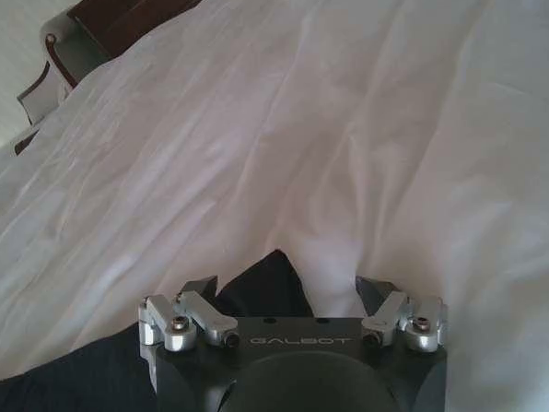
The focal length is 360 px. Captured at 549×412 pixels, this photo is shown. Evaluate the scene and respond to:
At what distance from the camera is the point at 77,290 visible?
1.160 ft

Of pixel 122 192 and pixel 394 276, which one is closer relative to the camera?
pixel 394 276

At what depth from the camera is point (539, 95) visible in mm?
190

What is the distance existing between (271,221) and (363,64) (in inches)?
7.56

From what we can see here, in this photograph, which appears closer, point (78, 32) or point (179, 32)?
point (179, 32)

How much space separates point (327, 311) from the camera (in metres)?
0.21

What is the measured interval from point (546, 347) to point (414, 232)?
0.07 metres

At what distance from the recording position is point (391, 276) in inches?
7.35

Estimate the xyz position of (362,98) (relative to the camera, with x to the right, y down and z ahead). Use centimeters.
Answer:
(7.9, -9.7, 32.3)

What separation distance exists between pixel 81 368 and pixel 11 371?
0.12 m

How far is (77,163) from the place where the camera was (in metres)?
0.64

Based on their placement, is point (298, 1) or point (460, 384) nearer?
point (460, 384)

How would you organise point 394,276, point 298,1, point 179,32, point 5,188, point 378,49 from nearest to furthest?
point 394,276 < point 378,49 < point 298,1 < point 5,188 < point 179,32

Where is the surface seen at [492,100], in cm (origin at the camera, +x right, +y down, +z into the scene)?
(12.5, -6.0, 20.6)

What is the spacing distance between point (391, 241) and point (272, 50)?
0.38 meters

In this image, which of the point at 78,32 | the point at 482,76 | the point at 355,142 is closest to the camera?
the point at 482,76

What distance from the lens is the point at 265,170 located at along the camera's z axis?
1.093 feet

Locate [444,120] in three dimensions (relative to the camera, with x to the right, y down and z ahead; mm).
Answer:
(105, -53, 222)

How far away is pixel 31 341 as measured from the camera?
0.34 metres

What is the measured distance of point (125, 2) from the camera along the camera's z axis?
251.6 cm

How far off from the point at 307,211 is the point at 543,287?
0.15 m

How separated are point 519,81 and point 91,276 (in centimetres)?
38.4

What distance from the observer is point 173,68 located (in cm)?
73.2
